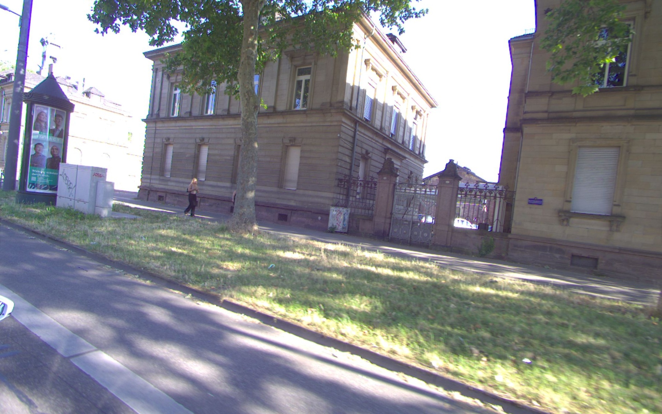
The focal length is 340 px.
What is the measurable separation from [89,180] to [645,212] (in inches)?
694

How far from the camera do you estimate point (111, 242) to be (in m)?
7.70

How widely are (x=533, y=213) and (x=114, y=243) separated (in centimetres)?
1229

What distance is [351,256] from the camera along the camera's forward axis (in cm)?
880

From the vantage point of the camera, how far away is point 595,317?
5.46 metres

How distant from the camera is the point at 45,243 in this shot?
7627 mm

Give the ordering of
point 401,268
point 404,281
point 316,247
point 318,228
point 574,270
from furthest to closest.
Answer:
point 318,228
point 574,270
point 316,247
point 401,268
point 404,281

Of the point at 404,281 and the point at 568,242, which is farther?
the point at 568,242

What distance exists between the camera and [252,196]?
1065 centimetres

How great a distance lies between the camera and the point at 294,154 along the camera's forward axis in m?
17.2

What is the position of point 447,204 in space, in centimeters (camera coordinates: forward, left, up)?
(1295, -437, 42)

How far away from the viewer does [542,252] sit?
11.3 m

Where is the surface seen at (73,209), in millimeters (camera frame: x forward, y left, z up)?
(11074, 8442, 213)

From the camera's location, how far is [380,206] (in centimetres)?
1438

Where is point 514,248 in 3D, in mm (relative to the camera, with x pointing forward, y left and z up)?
(11714, -6280, -1057)

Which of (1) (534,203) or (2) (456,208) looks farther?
(2) (456,208)

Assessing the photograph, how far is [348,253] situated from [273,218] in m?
8.83

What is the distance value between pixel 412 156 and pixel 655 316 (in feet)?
61.8

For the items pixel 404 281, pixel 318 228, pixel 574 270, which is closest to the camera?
pixel 404 281

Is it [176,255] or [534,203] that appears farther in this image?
[534,203]

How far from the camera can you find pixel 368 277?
22.2ft

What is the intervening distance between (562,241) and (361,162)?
32.4 ft

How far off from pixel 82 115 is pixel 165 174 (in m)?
30.9
